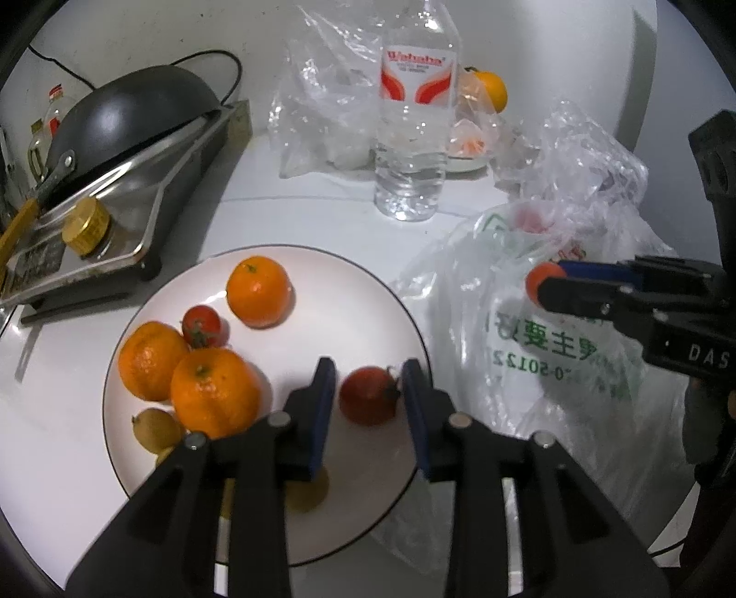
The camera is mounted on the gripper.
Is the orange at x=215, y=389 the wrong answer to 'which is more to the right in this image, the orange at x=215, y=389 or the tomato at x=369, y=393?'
yes
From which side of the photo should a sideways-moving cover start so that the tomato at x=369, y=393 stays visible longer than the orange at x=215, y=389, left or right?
left
